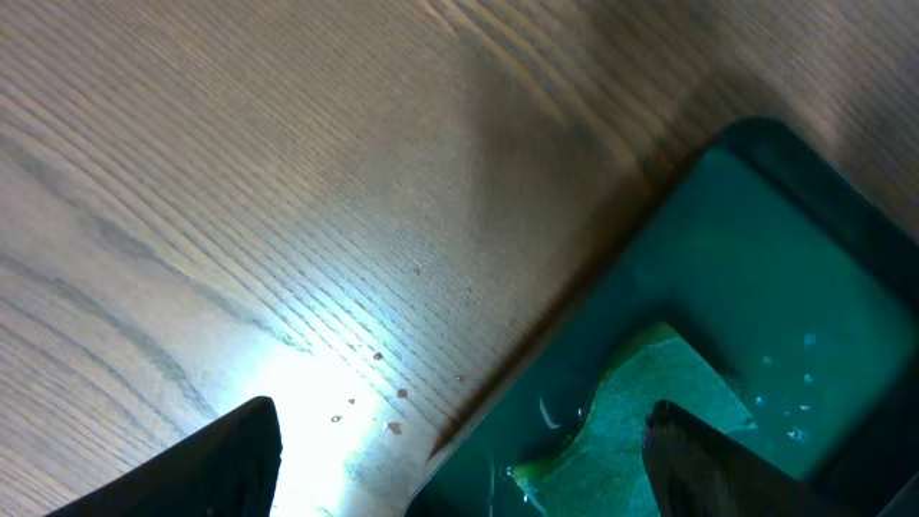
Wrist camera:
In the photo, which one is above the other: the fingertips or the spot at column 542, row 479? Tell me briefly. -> In the photo, the fingertips are above the spot at column 542, row 479.
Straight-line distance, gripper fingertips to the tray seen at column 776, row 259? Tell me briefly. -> roughly 240mm
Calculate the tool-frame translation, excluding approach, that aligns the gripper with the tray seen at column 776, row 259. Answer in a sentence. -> Shift 174mm to the right and 41mm down.
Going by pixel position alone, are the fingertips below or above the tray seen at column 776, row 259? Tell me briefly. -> In the shot, the fingertips are below the tray seen at column 776, row 259.
